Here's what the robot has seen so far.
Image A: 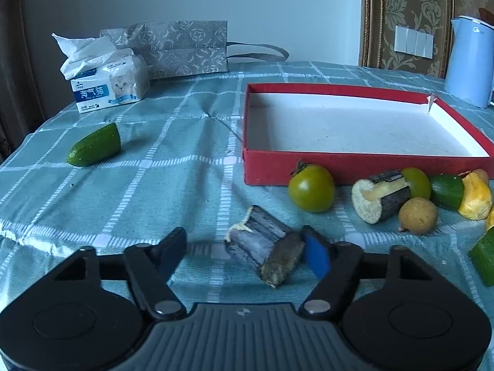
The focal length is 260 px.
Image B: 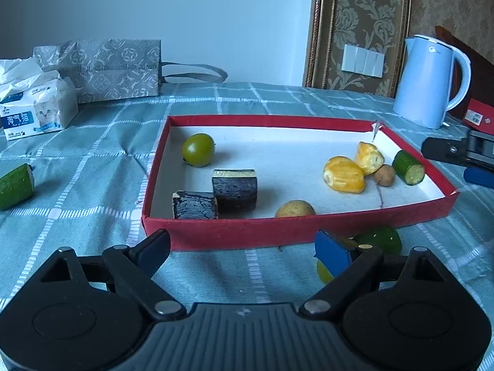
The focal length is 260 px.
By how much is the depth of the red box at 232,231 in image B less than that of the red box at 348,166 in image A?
2.7 centimeters.
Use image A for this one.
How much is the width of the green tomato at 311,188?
3.5 centimeters.
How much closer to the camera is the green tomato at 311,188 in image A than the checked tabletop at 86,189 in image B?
5.0 centimeters.
